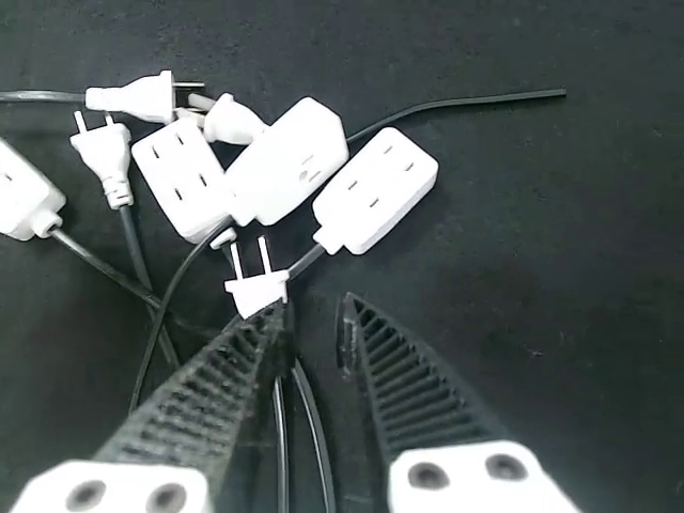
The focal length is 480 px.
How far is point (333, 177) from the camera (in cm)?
20.2
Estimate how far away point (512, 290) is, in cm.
19.7
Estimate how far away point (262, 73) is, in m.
0.237
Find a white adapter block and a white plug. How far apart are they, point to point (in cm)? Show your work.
White adapter block: at (390, 175), depth ≈ 19.6 cm
White plug: at (32, 202), depth ≈ 21.6 cm
Offset in the image plane ≈ 15.7 cm
Depth offset = 21.6 - 19.6 = 2.0 cm
Distance = sqrt(offset in the image plane^2 + depth offset^2) = sqrt(15.7^2 + 2.0^2) = 15.8 cm
